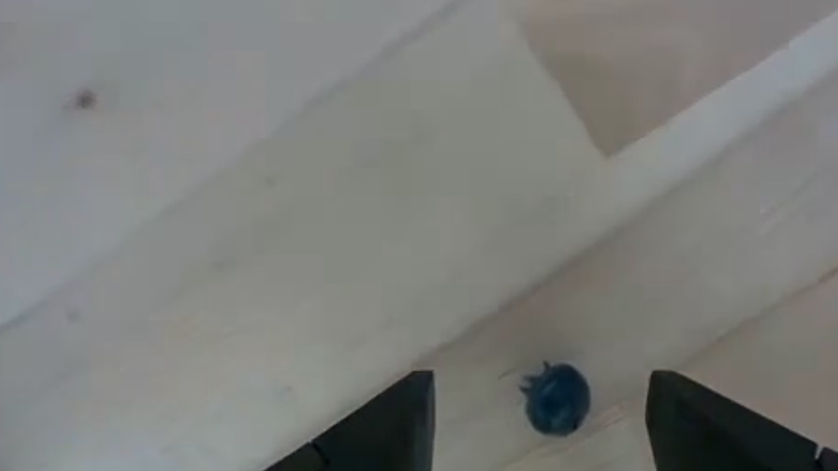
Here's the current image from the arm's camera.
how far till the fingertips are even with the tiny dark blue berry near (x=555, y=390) 1.8 cm more.
